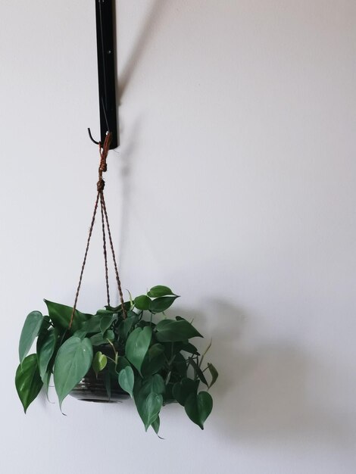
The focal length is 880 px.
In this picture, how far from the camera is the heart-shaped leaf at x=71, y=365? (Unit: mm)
1347

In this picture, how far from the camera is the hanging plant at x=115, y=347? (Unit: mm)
1387

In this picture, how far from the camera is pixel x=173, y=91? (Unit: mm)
1511

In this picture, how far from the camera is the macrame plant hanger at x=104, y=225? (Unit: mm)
1493

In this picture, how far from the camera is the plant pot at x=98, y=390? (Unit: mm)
1395

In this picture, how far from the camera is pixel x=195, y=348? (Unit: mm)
1418

